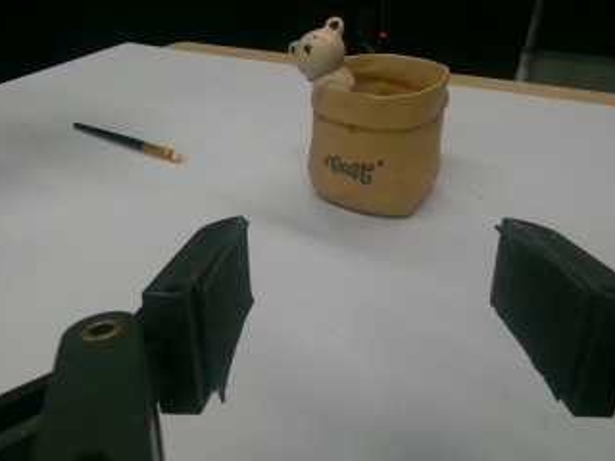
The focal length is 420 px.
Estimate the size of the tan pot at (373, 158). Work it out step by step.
Actual span ≈ 10.0 cm
Edges: (367, 211), (384, 54)
Apparent span = √((384 − 367)² + (211 − 54)²) = 158 px
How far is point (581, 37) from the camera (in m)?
1.385
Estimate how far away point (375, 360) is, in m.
0.179
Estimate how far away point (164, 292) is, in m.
0.068
